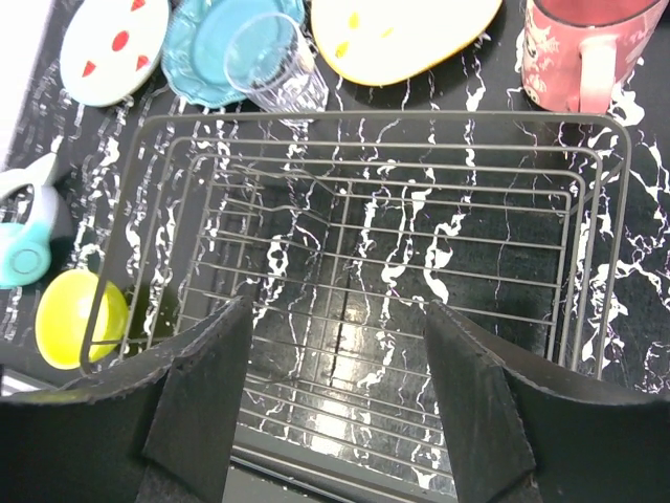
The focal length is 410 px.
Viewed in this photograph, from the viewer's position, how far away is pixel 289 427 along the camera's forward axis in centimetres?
40.6

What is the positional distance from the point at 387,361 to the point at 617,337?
18.7 cm

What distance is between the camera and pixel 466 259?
0.372 meters

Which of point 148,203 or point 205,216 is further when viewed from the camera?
point 148,203

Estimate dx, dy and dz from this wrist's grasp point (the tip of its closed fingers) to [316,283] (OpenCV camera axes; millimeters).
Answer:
(-21, 9, 272)

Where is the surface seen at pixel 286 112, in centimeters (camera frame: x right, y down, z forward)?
(-5.5, -14.9, 42.4)

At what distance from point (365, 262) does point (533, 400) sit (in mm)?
342

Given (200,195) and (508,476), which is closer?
(508,476)

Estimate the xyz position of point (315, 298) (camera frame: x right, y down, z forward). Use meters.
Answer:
(-0.024, 0.043, 0.419)

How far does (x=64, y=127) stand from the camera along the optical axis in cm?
62.1

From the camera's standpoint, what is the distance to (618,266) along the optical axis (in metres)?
0.328

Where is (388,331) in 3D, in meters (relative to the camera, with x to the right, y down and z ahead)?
(0.046, 0.071, 0.384)

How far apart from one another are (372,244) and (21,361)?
52.8cm

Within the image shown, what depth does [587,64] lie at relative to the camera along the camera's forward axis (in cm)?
25.8

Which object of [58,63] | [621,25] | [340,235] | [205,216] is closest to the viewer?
[621,25]

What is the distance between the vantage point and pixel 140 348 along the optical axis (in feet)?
1.613

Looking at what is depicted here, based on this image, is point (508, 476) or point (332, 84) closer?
point (508, 476)

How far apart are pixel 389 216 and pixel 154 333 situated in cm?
31.2

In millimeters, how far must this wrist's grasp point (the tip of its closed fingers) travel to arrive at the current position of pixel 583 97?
233

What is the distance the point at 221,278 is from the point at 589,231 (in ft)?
1.204

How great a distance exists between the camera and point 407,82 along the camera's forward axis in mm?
425

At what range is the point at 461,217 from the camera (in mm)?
380

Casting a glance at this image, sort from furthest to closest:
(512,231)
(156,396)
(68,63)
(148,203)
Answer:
(68,63) > (148,203) > (512,231) > (156,396)

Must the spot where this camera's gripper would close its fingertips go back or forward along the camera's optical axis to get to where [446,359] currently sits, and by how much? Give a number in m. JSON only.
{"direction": "back", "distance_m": 0.032}

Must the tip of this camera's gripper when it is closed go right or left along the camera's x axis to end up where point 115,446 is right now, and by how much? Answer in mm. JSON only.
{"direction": "left", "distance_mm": 32}

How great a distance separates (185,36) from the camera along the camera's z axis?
53.8cm

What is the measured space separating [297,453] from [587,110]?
0.378 meters
